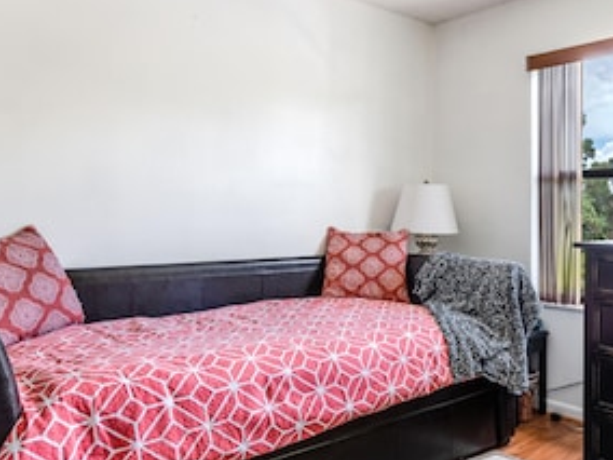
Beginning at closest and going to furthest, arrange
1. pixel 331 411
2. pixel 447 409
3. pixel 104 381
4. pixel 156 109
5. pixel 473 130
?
pixel 104 381
pixel 331 411
pixel 447 409
pixel 156 109
pixel 473 130

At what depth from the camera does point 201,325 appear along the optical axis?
2.70 metres

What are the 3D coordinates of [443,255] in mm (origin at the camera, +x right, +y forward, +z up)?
(763, 3282, -143)

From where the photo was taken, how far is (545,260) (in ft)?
11.8

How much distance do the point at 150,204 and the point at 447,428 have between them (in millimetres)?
1790

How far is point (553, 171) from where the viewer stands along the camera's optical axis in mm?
3508

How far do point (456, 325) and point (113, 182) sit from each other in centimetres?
175

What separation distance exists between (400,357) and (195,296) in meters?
1.17

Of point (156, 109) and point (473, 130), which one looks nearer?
point (156, 109)

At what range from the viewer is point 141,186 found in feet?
10.4

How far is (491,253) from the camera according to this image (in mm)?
3867

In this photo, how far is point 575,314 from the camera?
3404mm

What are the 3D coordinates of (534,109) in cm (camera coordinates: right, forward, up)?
(141, 360, 74)

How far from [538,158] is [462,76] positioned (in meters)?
0.83

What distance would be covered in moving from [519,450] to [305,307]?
4.13 ft

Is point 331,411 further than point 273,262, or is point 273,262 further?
point 273,262

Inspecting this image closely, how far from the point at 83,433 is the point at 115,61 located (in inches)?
74.4

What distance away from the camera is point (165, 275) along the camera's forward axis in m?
3.08

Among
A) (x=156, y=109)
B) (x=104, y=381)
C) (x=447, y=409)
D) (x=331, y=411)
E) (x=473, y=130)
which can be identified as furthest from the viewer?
(x=473, y=130)

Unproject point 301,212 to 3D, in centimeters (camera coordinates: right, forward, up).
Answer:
(-1, 370, 10)

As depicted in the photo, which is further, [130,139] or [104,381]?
[130,139]

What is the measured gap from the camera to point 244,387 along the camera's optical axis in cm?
205

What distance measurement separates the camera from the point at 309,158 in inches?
147
